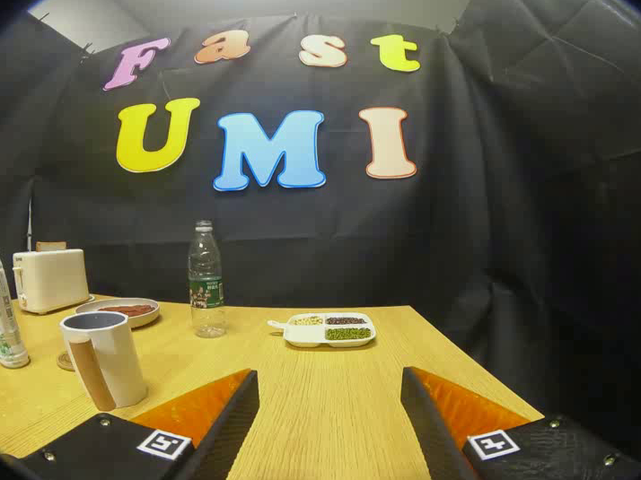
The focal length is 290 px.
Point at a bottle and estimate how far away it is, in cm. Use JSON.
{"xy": [207, 294], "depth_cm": 48.1}
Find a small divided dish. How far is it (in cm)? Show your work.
Position in the image: (303, 335)
Endpoints: (282, 331), (375, 328)
Size in pixels = sqrt((375 - 282)^2 + (331 - 328)^2) = 93 px
Real size: about 16.3 cm
Depth = focal length * real size / size in pixels = 290 * 16.3 / 93 = 50.8 cm
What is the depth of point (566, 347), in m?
0.565
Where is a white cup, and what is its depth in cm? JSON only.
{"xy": [96, 330], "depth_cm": 19.8}
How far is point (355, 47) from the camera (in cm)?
84.4
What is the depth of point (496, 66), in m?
0.670
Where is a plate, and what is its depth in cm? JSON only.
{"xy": [127, 301], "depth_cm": 59.7}
